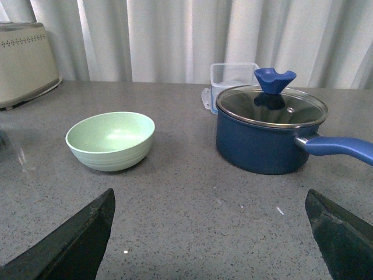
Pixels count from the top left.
**Question:** How far left/right must the TCP travel to sit in line with the dark navy pot near (x=271, y=130)?
**Answer:** 10.6 centimeters right

**Question:** The green bowl near (x=109, y=140): still ahead of the fingertips after they advance 40 centimeters in the direction they face? (yes/no)
**Answer:** no

**Question:** What advance is still needed to bring the fingertips level with the dark navy pot near (x=271, y=130)?
**Answer:** 20.5 centimeters

**Question:** If you want to line up with the green bowl near (x=109, y=140), is it a left or a right move?
**Answer:** left

